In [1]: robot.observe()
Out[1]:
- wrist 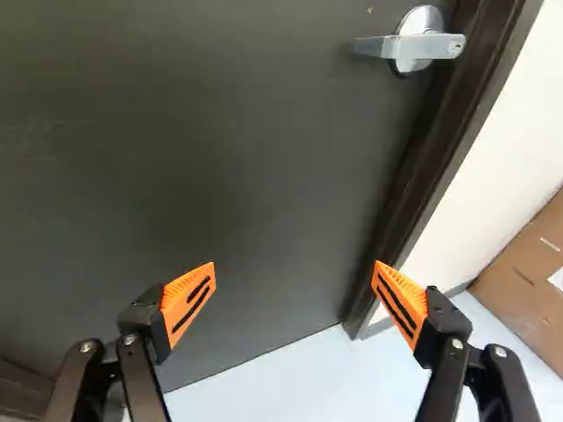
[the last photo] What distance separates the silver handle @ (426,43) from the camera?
Maybe 24.9 centimeters.
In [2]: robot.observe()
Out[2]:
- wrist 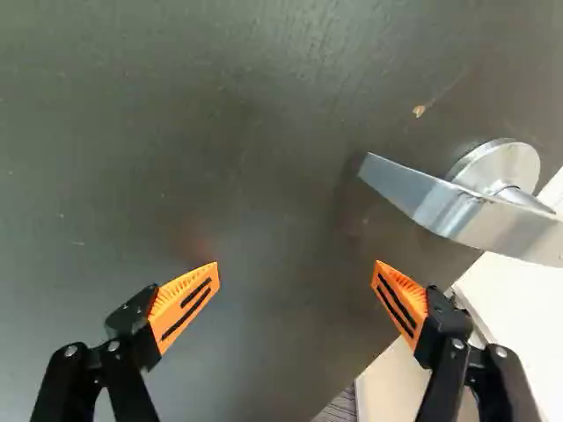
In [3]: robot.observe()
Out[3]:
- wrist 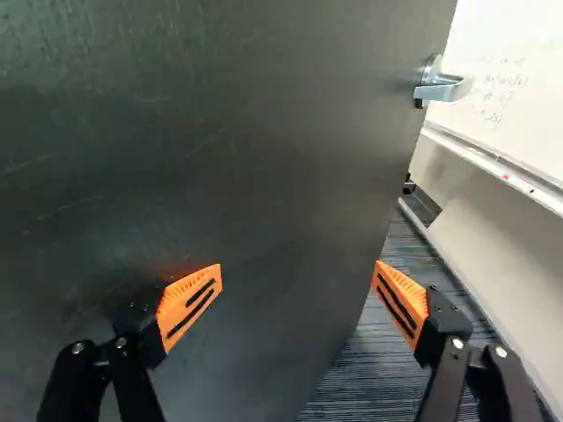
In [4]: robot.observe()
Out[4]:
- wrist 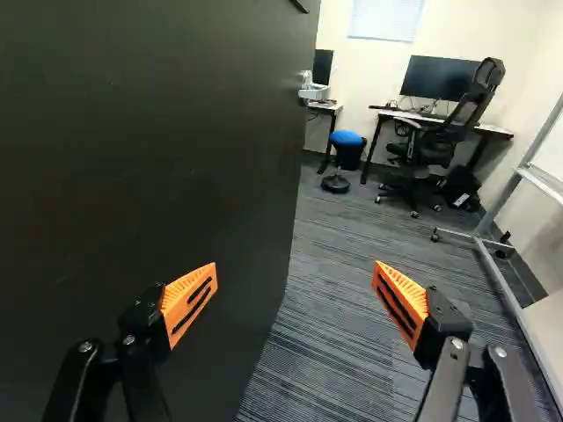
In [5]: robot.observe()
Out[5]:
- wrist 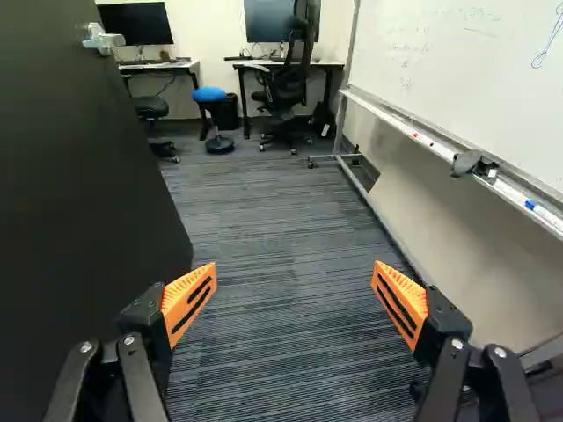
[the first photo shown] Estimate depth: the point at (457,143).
It's 35.9 centimeters away.
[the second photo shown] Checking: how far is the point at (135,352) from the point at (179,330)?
Somewhere around 3.7 centimeters.
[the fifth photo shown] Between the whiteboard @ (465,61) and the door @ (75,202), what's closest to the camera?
The door is closer to the camera.
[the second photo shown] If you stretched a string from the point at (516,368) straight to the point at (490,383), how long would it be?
Around 1.4 centimeters, point to point.
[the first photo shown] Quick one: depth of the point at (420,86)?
Looks like 36.4 centimeters.
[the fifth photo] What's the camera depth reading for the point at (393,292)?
That's 14.6 centimeters.
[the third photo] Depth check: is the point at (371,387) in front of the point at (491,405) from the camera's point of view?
No
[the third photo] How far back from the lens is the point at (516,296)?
Looks like 87.4 centimeters.
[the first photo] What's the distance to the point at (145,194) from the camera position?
That's 32.6 centimeters.
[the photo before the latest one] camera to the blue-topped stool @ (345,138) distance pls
The blue-topped stool @ (345,138) sits about 199.8 centimeters away.
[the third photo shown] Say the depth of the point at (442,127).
It's 118.5 centimeters away.
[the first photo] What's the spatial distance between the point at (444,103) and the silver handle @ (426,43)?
Best guess: 14.4 centimeters.
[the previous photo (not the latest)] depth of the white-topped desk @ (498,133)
Approximately 192.4 centimeters.
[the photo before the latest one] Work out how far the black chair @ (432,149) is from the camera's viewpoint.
Its depth is about 184.3 centimeters.
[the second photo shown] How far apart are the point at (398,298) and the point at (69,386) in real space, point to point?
Close to 17.3 centimeters.
